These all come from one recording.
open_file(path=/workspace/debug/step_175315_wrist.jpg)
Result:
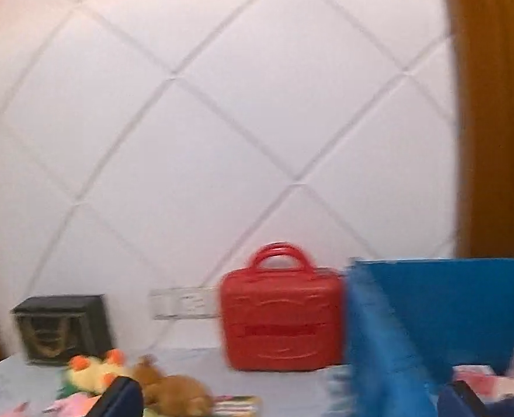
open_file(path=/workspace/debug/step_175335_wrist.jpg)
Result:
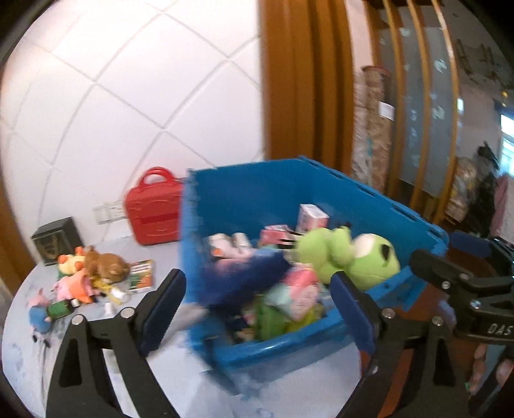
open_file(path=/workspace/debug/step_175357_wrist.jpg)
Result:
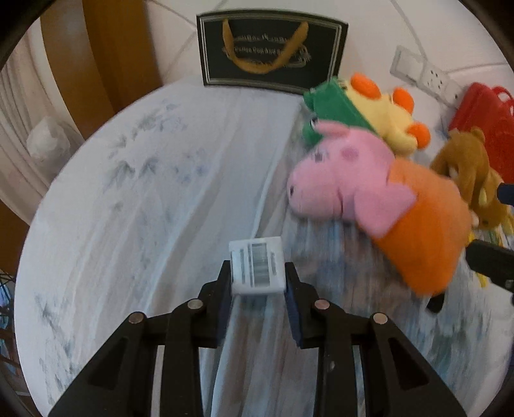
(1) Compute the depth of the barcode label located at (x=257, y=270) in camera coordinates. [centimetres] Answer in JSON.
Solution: {"value_cm": 10.6}
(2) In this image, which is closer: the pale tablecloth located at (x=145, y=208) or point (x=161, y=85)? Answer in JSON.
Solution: {"value": "pale tablecloth located at (x=145, y=208)"}
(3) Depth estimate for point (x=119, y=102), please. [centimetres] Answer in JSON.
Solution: {"value_cm": 39.6}
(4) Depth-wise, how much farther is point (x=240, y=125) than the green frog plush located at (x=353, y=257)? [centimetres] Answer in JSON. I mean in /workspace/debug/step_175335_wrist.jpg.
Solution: {"value_cm": 51.6}
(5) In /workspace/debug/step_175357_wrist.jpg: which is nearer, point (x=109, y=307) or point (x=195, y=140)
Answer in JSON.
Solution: {"value": "point (x=109, y=307)"}
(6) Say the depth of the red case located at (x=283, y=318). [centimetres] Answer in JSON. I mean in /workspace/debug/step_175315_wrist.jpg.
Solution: {"value_cm": 75.5}
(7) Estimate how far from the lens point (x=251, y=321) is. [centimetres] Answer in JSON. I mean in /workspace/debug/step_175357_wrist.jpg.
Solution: {"value_cm": 13.9}
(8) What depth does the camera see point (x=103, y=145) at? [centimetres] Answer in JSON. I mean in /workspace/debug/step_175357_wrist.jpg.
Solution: {"value_cm": 26.3}
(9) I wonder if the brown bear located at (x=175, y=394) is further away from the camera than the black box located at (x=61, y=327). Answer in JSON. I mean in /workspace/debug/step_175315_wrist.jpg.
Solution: {"value": false}
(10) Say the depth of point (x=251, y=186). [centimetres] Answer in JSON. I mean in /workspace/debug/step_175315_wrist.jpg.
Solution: {"value_cm": 89.8}
